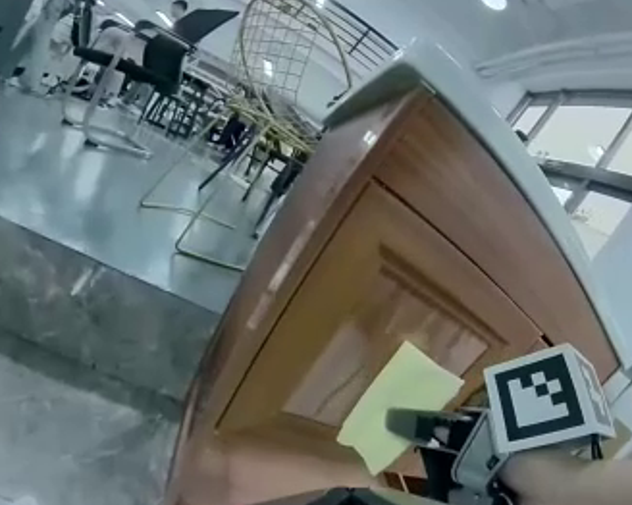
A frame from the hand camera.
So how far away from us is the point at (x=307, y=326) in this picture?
approx. 23.7 centimeters
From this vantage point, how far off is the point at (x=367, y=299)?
approx. 23.9 centimeters
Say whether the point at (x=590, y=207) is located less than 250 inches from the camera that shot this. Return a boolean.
true
